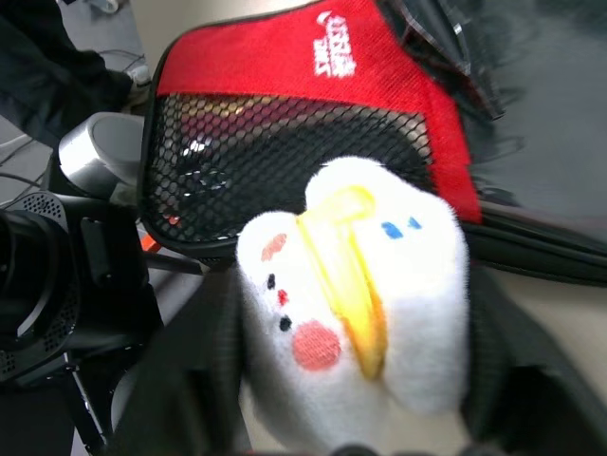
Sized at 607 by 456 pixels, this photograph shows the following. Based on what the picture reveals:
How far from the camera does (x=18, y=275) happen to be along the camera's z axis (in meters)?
0.199

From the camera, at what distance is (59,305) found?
0.216 m

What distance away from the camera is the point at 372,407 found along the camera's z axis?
0.071 m

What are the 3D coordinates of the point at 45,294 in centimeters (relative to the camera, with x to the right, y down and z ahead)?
(-14.5, 3.8, 21.1)

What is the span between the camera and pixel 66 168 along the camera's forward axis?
0.955ft

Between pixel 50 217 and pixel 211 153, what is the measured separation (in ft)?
0.538

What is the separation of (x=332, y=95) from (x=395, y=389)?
9.3 cm

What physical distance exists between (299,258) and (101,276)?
21.0cm

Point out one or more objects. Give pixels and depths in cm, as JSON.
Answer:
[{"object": "soft white plush toy", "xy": [355, 309], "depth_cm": 6.9}]

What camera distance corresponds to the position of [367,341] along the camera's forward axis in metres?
0.069

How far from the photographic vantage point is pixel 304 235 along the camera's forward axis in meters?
0.078

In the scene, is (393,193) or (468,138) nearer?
(393,193)

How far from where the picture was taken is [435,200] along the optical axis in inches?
3.15

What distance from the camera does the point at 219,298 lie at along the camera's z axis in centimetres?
7.9

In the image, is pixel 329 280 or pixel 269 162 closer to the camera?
pixel 329 280

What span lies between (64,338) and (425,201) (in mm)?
218

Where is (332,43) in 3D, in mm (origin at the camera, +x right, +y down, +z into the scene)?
(12, -66, 131)

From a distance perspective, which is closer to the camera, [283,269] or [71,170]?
[283,269]
